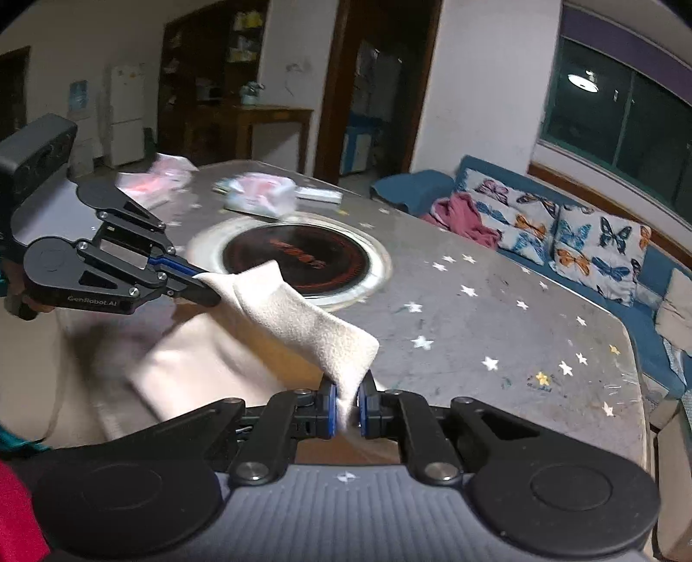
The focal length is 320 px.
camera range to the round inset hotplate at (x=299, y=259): 19.2 inches.
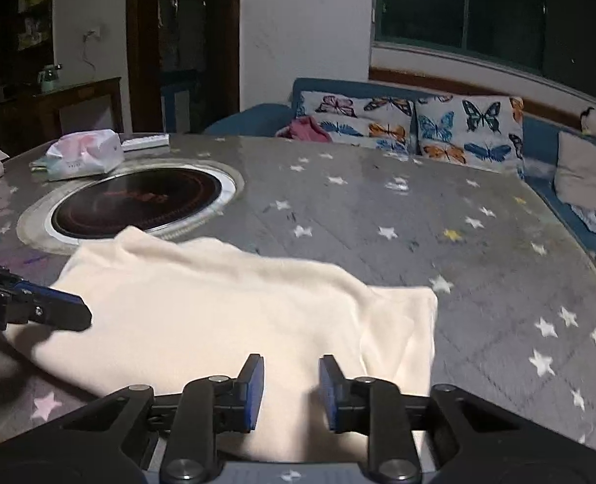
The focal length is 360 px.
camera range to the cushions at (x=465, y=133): 66.3 inches.
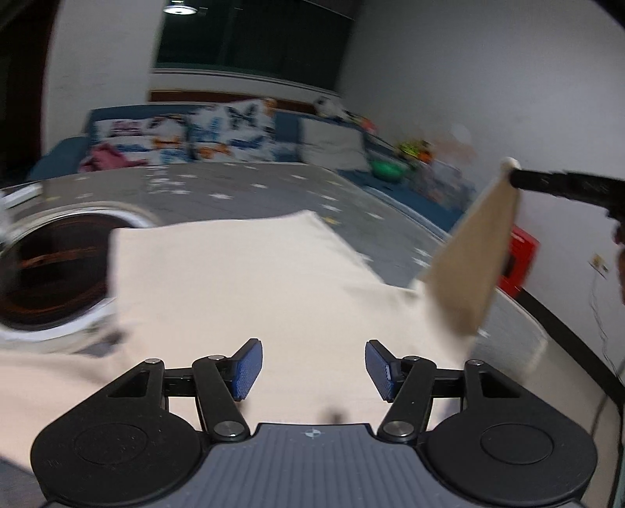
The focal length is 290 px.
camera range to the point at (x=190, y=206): 15.7 inches.
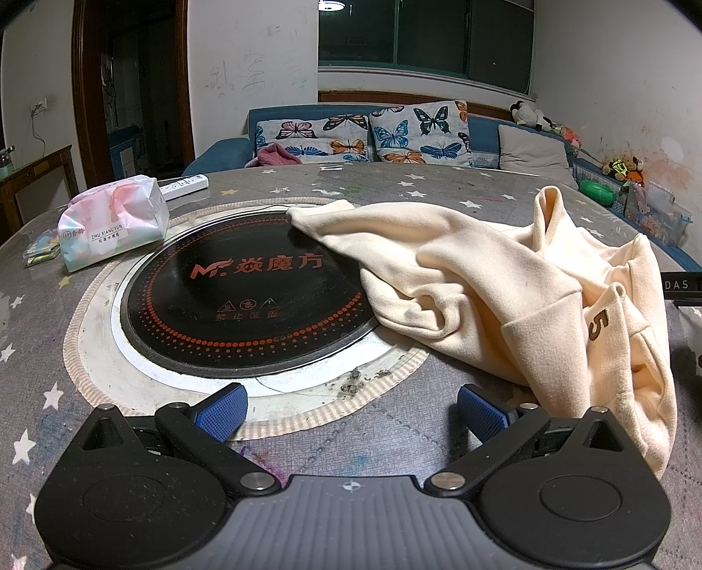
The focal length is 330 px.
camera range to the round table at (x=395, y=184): 17.1 inches.
